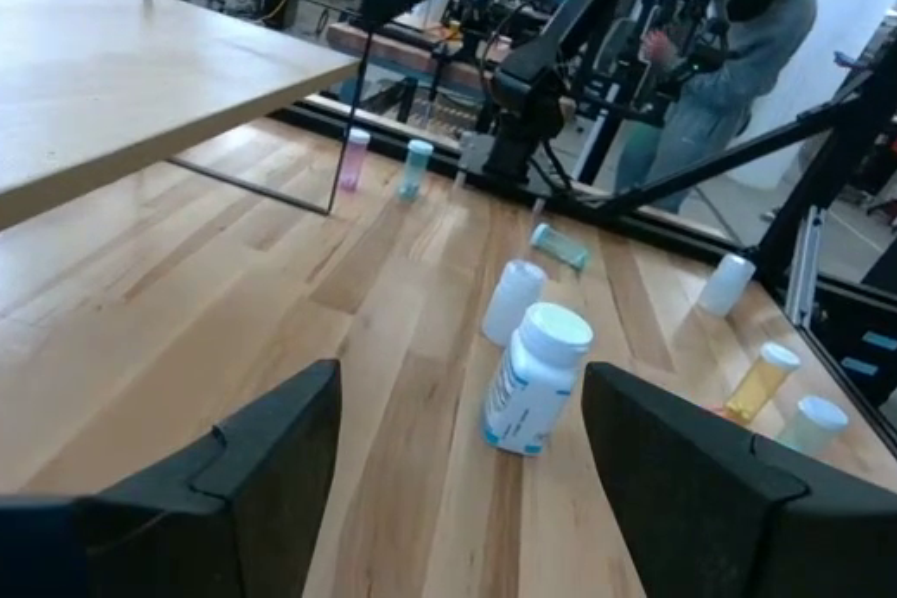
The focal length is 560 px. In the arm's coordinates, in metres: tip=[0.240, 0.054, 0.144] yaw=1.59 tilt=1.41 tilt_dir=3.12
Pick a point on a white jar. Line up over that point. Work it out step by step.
White jar: at (550, 339)
Spot straight below the gripper: below the image
Error right in the image ≈ 0.082 m
Error up in the image ≈ 0.163 m
Image right, in the arm's axes = (cos(yaw), sin(yaw)) = (cos(1.59), sin(1.59)) = (-0.019, 1.000)
Image up, in the arm's axes = (-sin(yaw), cos(yaw)) = (-1.000, -0.019)
Move = error right * image right + error up * image up = 0.082 * (-0.019, 1.000) + 0.163 * (-1.000, -0.019) = (-0.165, 0.079) m
New position = tip + move = (0.240, 0.054) + (-0.165, 0.079) = (0.075, 0.133) m
Length of the move = sqrt((-0.165)^2 + 0.079^2) = 0.183 m
Lined up before the move (within 0.02 m)? 0.183 >= 0.02, so no
